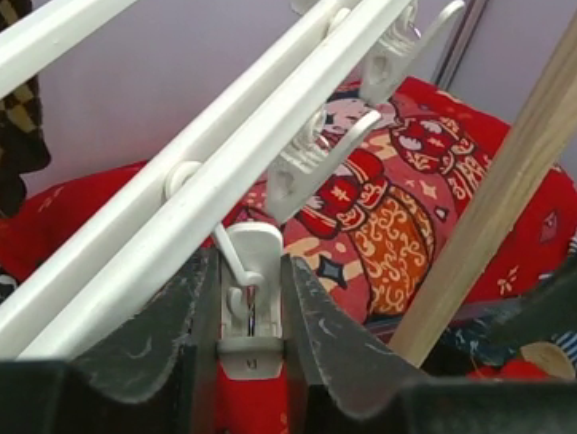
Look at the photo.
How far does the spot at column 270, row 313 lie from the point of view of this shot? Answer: approximately 14.2 cm
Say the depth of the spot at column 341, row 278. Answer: approximately 58.9 cm
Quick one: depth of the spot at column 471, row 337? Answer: approximately 76.2 cm
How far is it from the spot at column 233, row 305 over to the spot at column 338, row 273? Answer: approximately 45.4 cm
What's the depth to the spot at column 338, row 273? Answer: approximately 58.8 cm
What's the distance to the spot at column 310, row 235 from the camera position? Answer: approximately 60.2 cm
